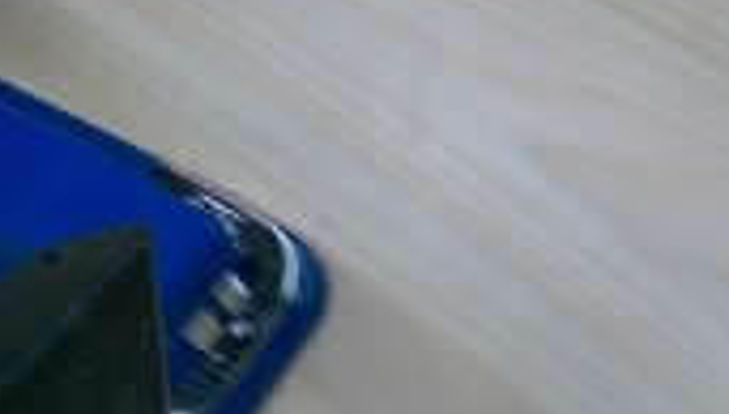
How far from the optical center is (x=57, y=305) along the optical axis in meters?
0.081

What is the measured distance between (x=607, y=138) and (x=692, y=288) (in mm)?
45

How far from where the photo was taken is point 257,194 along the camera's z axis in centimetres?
24.0

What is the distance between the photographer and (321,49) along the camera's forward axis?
258 millimetres

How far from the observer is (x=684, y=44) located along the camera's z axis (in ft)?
0.803

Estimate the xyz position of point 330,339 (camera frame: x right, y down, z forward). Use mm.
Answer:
(-7, 31, 221)

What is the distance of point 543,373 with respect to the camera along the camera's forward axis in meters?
0.210

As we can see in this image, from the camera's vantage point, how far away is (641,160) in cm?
23.1

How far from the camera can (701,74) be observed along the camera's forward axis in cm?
24.0

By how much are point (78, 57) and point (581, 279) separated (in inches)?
5.92

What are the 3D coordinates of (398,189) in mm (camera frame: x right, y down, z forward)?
(9, -4, 236)

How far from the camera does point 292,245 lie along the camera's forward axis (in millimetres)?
218

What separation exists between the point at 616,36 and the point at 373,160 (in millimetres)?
75

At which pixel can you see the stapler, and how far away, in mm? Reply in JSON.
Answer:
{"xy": [44, 177], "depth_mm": 204}
